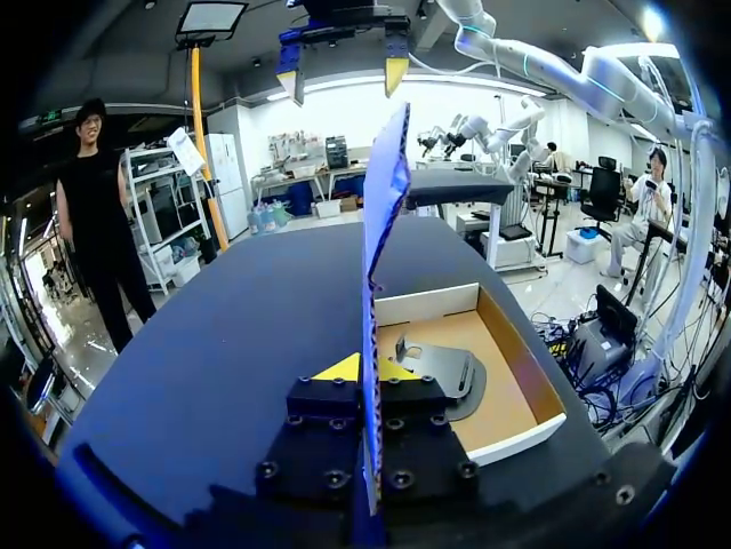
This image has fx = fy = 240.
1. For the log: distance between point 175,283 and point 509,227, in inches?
141.0in
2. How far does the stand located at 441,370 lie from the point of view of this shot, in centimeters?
19.1cm
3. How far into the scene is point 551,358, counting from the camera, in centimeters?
19.1cm
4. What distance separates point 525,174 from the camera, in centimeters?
148.0cm
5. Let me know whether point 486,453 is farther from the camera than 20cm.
no
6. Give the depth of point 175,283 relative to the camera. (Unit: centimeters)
225.1cm
